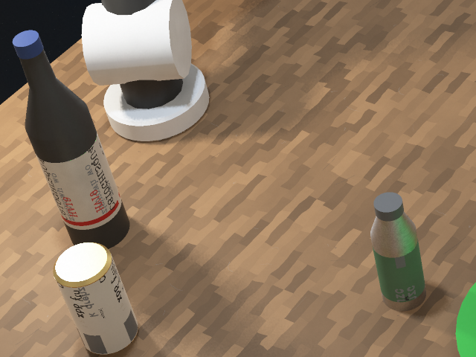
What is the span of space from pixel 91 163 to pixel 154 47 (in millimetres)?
208

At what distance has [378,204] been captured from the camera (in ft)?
4.397

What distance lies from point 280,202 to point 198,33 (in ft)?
1.312

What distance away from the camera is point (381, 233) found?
1350mm

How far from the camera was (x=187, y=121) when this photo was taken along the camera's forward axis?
1715mm

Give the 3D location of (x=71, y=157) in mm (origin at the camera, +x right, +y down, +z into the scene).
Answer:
(-191, -24, 1486)

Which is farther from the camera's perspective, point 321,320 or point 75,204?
point 75,204

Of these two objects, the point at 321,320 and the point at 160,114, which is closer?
the point at 321,320

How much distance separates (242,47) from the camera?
1.836 meters

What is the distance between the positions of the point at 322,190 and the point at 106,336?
1.091 feet

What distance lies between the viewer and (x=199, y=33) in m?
1.883

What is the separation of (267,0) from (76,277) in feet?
2.224

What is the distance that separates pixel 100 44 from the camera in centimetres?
165.1

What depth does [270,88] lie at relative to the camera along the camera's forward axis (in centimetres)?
175.5

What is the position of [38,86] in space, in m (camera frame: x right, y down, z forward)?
(-0.223, -0.102, 1.442)

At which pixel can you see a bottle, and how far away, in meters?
(70, 152), 1.481 meters

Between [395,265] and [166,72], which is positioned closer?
[395,265]

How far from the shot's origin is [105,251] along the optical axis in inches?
55.36
